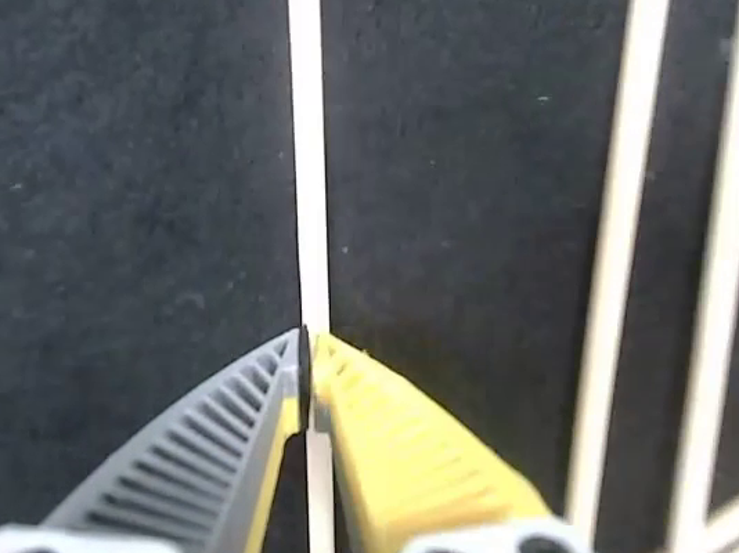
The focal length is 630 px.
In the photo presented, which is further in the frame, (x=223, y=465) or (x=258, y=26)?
(x=258, y=26)

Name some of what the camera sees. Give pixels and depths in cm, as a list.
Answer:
- wooden chopstick (307,120): 13.1 cm

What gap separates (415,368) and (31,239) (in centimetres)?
9.0

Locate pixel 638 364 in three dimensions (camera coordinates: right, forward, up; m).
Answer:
(0.064, 0.155, -0.021)

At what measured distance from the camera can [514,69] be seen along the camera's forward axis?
0.13 m

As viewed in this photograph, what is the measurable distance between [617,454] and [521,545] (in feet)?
0.31

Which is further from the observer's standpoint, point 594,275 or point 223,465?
point 594,275

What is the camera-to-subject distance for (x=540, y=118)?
137mm

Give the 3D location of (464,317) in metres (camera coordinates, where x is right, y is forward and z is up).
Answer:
(0.022, 0.147, -0.009)

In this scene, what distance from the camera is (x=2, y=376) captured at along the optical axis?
138 millimetres

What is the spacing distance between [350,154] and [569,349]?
69 millimetres

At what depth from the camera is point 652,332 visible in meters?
0.15

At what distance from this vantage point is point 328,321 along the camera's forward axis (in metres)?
0.14

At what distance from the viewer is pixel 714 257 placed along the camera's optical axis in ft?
0.49

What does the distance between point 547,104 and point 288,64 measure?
0.183 ft

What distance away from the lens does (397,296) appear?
144 mm

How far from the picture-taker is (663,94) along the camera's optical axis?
0.14 meters

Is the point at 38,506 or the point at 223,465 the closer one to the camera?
the point at 223,465
